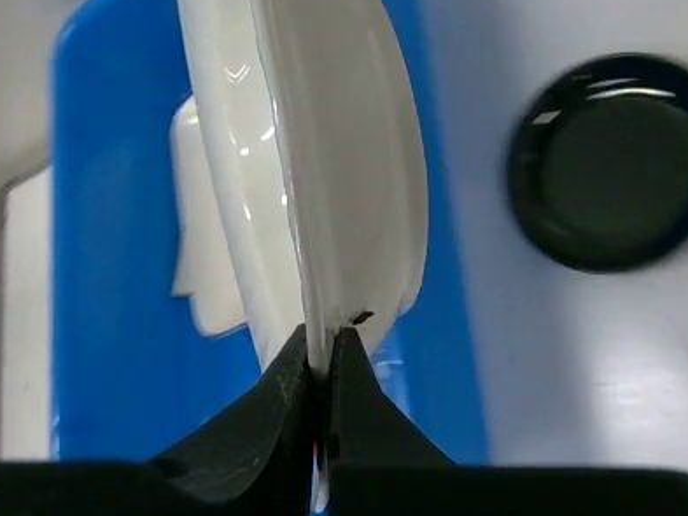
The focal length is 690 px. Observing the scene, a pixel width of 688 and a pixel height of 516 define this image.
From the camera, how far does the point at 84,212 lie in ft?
2.146

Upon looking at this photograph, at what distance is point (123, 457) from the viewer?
2.015ft

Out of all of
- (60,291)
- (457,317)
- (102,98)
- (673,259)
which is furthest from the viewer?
(102,98)

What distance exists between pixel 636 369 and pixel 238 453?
414 mm

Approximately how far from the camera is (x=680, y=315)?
426mm

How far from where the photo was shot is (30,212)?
95.4cm

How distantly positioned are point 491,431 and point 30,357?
660mm

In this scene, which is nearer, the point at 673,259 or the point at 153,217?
the point at 673,259

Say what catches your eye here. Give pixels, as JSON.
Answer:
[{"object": "translucent round dish", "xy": [307, 133]}]

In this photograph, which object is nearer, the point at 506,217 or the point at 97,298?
the point at 506,217

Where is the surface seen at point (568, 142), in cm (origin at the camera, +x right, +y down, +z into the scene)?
(15.7, -8.1, 47.8)

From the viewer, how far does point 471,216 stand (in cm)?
52.8

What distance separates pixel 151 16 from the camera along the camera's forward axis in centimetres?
64.8

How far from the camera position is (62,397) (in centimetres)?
59.2

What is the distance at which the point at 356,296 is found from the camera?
0.150 m

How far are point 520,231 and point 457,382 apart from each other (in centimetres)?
12.0

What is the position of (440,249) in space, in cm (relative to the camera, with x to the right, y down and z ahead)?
(7.0, -0.6, 49.8)

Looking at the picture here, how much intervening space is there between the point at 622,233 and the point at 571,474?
44.8 centimetres
